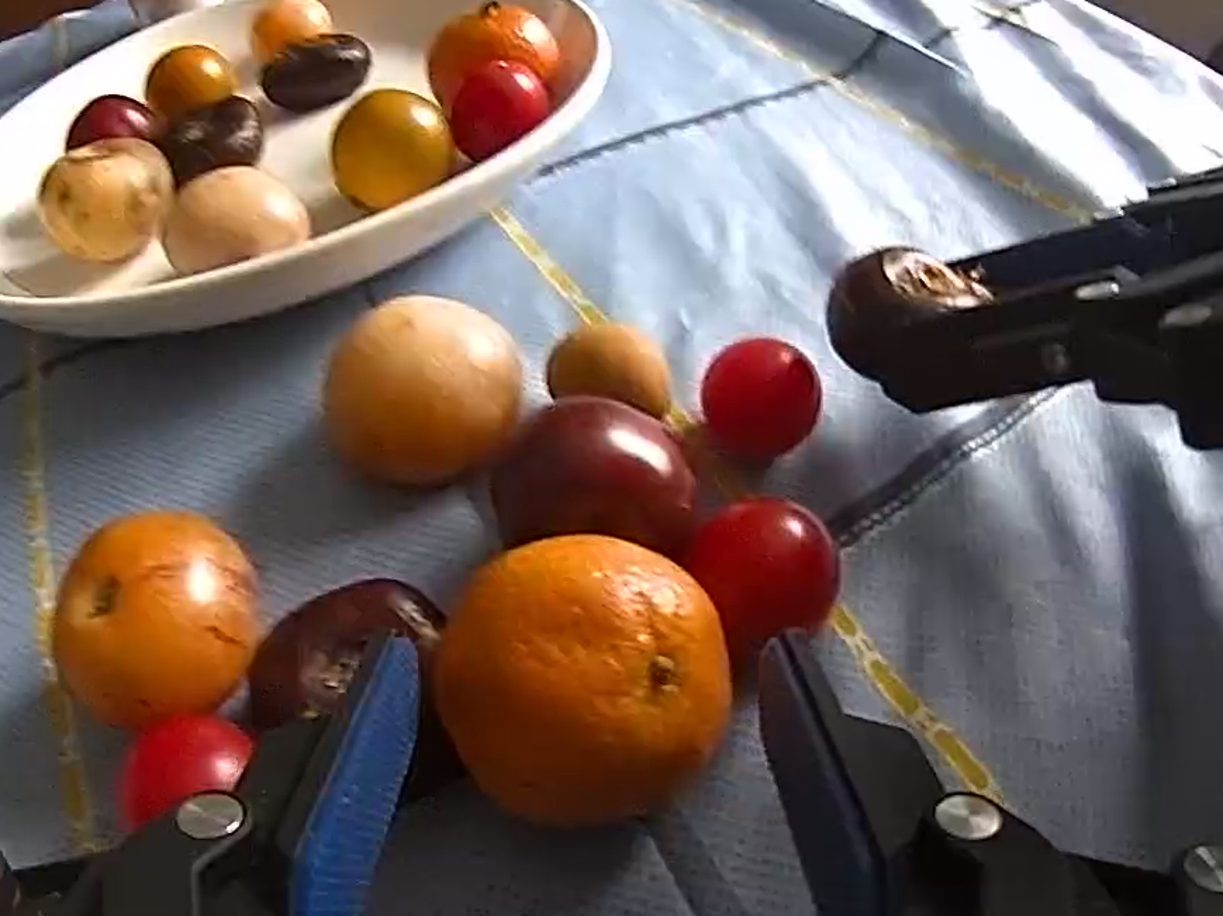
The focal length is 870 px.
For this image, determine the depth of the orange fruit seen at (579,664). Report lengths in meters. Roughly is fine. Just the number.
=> 0.12
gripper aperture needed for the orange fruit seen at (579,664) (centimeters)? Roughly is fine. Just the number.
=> 4
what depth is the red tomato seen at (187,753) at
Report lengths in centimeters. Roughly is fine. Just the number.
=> 13
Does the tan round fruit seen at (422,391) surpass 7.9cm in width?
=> no
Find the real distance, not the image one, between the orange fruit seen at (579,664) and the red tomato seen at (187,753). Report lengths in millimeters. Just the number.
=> 68
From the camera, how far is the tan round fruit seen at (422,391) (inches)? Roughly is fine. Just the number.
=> 7
